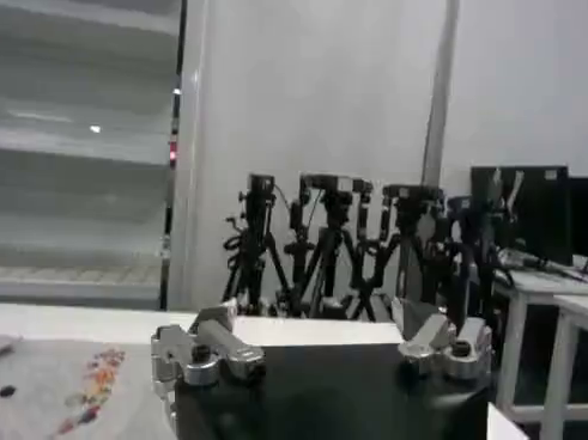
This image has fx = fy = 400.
What's the distance to the spot at x=527, y=28 from the camera position (m)?
1.89 m.
Estimate how far from the lens the spot at x=564, y=128 is. Answer in m.
1.97 m.
camera to the spot at x=145, y=255 distance pls
Answer in m.
1.43 m.
Along the viewing direction, how far away is the spot at x=472, y=251 (m)?
1.38 m.
So how far away from us is the spot at x=91, y=114 in this picture (m)?
1.41 m.
